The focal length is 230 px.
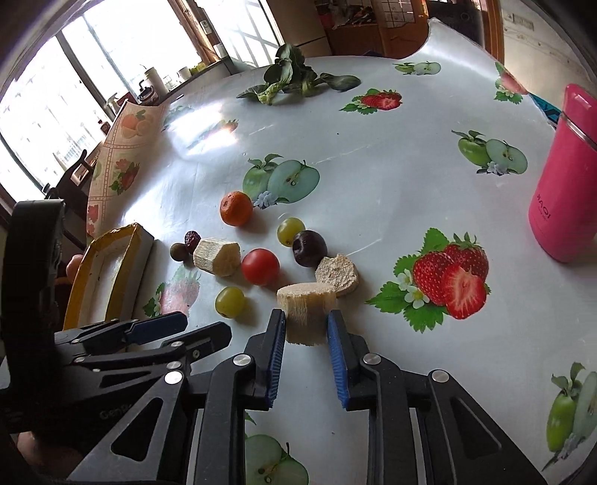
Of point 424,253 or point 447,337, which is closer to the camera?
point 447,337

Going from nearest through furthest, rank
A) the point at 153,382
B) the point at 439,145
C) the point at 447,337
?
1. the point at 153,382
2. the point at 447,337
3. the point at 439,145

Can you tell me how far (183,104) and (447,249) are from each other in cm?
57.1

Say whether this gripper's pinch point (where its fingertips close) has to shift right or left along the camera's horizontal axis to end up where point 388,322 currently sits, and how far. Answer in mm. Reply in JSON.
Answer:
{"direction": "right", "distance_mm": 53}

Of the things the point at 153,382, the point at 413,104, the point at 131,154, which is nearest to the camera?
the point at 153,382

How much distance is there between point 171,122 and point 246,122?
0.767 feet

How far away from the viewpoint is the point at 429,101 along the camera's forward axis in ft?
0.76

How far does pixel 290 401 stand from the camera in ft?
0.43

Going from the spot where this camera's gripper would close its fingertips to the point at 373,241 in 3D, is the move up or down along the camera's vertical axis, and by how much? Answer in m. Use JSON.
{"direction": "up", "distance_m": 0.048}

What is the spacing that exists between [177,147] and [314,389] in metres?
0.43

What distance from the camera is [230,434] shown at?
0.04 meters

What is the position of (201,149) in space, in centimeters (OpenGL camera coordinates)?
(-16.4, 17.1, -31.1)

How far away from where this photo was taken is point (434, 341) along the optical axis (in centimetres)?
12.0

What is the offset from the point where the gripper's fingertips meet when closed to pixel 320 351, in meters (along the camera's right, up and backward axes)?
(0.009, -0.027, -0.014)

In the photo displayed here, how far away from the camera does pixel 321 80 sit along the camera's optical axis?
11.96 inches

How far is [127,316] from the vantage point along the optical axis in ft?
0.69

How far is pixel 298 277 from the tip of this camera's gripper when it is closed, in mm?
55

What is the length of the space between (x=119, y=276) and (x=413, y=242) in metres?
0.31

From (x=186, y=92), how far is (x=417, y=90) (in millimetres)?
1532

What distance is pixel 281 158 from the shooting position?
25.3cm

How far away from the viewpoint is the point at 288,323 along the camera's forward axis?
0.12 m

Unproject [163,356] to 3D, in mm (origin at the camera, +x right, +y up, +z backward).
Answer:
(-71, -50, -91)

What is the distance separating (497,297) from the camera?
11.4cm

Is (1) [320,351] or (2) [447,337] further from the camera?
(1) [320,351]

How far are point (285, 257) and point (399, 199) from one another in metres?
0.11

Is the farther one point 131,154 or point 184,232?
point 131,154

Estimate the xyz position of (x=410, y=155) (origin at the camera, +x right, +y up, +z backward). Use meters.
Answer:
(0.109, 0.104, -0.202)
